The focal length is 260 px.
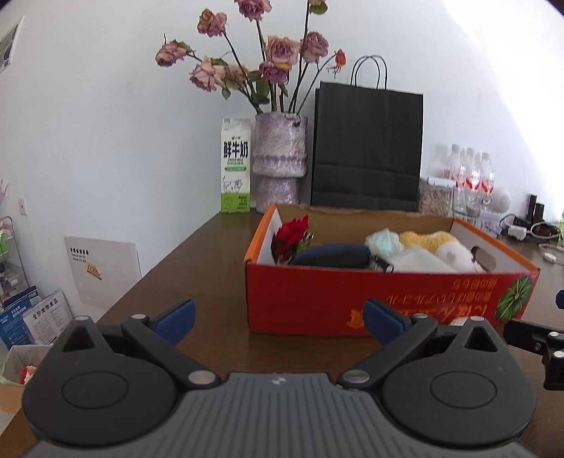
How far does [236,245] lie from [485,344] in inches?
15.80

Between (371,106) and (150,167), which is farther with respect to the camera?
(150,167)

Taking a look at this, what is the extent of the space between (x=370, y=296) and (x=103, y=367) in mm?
193

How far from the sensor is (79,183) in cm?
77.4

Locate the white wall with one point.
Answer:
(494, 53)

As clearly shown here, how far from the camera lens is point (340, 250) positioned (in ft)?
0.700

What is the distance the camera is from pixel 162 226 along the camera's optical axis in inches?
31.14

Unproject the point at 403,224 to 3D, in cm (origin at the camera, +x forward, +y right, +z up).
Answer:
(41.2, 21.0, 1.8)

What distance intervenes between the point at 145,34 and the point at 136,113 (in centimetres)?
28.9

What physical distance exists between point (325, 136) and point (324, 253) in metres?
0.429

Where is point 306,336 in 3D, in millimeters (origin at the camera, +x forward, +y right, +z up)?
(226, 25, -92)

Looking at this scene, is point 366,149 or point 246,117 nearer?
point 366,149

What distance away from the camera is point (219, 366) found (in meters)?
0.188

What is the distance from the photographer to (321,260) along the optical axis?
0.209 m

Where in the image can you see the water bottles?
[461, 169]

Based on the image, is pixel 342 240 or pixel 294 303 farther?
pixel 342 240

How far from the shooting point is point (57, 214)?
2.715 ft

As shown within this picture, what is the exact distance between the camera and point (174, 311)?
0.112 metres

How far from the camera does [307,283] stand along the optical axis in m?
0.200
